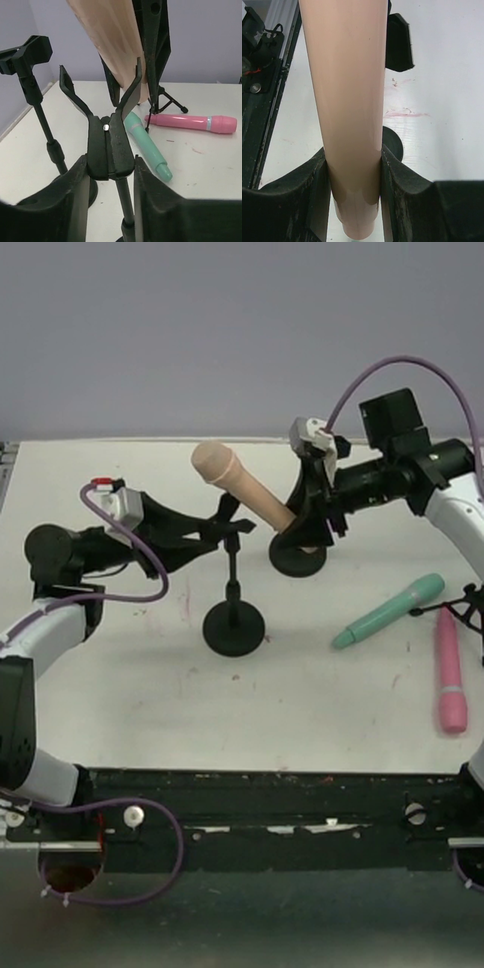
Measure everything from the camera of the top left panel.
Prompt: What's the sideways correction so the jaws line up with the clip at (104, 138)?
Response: Left by 0.5 centimetres

